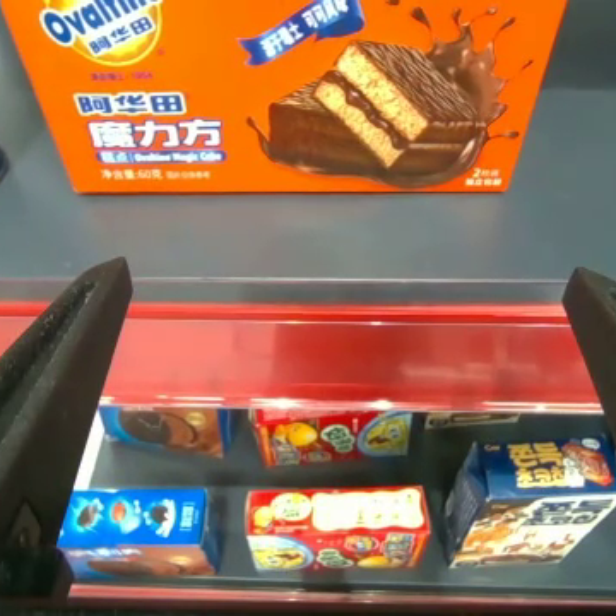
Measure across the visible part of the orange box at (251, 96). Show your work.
Real size ≈ 18.2 cm
Edges: (38, 96), (536, 96)
Size in the image = 536 - 38 = 498 px
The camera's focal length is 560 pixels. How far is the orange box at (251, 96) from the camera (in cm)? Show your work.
Depth = focal length · real size / size in the image = 560 · 18.2 / 498 = 20.5 cm
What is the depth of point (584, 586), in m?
0.519
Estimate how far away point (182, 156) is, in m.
0.220
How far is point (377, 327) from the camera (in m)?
0.188
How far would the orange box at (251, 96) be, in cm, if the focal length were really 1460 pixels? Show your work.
Depth = focal length · real size / size in the image = 1460 · 18.2 / 498 = 53.4 cm
